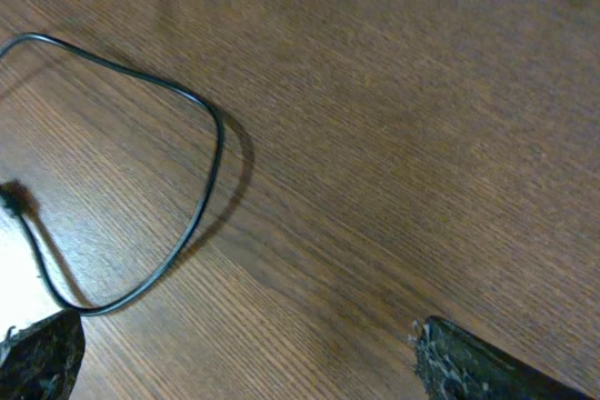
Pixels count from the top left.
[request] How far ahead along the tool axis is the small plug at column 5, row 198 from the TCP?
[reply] Roughly 9 centimeters.
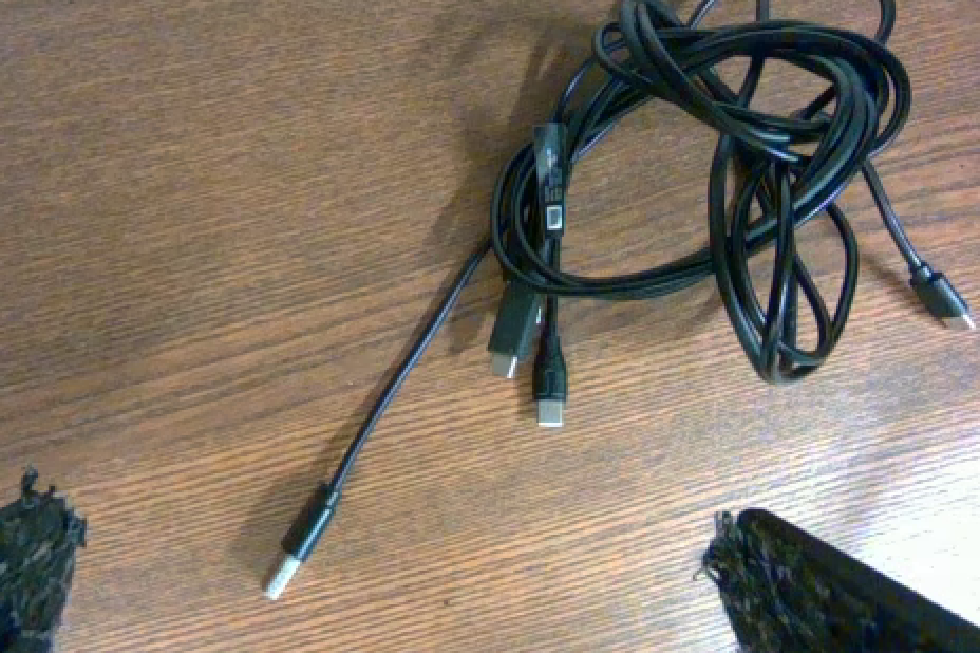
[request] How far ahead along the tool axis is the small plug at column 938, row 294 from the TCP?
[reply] Roughly 13 centimeters.
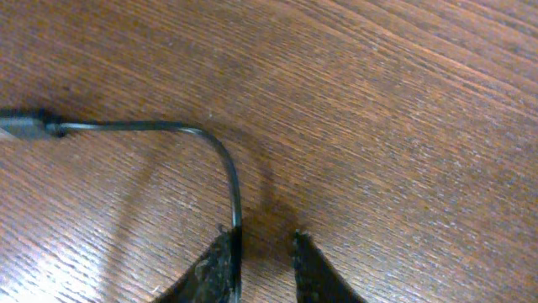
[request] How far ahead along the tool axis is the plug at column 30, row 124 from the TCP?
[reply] Roughly 2 centimeters.
